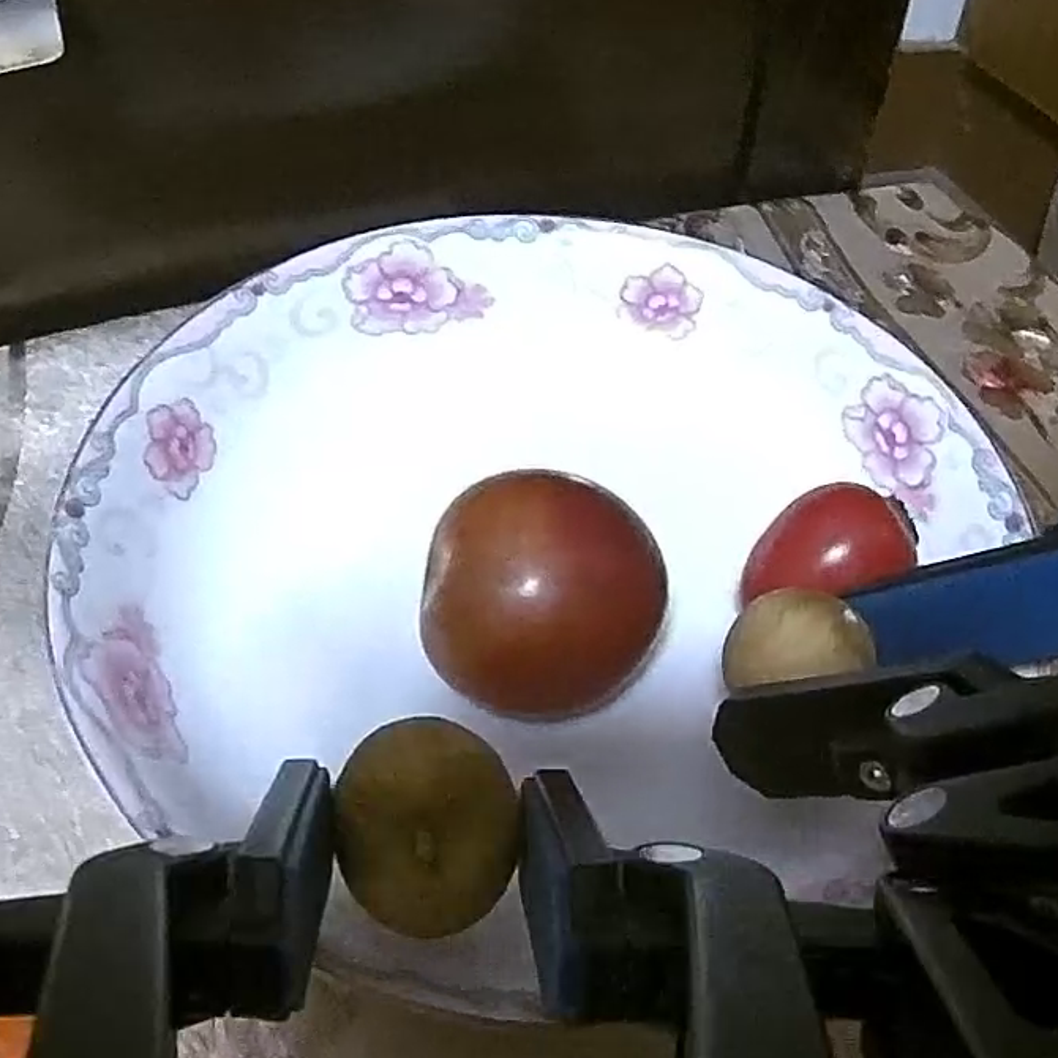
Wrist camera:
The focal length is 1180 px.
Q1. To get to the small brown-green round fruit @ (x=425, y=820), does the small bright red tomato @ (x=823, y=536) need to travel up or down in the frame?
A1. down

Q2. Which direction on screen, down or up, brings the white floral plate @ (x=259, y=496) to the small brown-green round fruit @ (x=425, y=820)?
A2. down

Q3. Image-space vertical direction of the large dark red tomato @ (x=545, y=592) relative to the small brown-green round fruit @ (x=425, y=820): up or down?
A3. up

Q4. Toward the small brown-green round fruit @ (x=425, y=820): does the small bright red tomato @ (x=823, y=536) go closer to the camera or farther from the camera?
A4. closer

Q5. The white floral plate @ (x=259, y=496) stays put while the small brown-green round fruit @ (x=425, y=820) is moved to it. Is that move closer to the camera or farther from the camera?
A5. farther

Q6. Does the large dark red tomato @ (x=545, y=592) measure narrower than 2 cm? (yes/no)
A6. no

